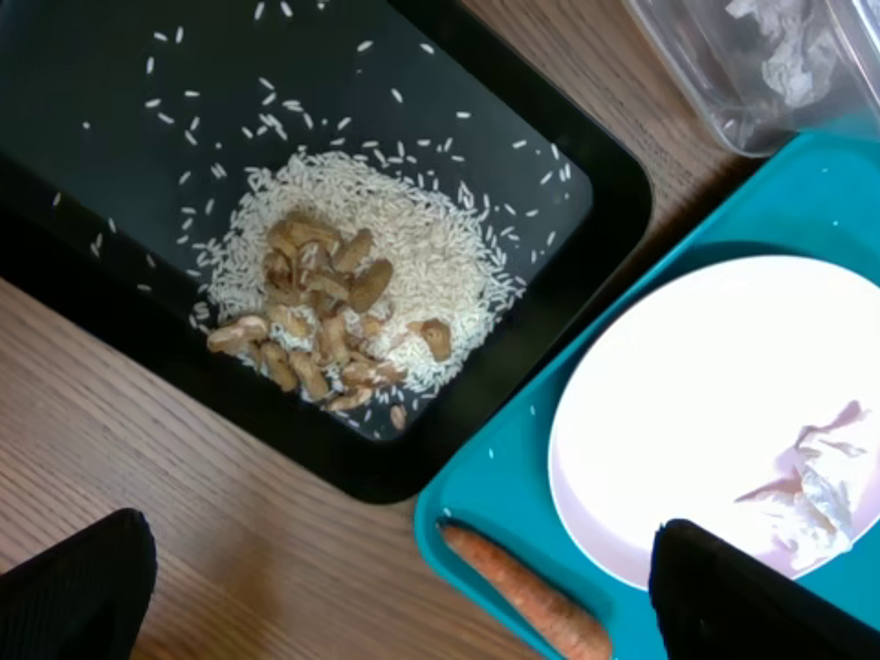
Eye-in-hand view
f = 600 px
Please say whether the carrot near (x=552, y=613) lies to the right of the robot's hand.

Yes.

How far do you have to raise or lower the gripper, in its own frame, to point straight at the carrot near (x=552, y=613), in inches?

down 8

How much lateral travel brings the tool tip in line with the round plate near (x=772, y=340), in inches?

right 7

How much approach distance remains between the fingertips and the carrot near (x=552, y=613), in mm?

148

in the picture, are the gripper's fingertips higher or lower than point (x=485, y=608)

Higher.

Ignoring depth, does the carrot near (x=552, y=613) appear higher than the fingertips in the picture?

No.

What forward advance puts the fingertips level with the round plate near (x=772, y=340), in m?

0.19

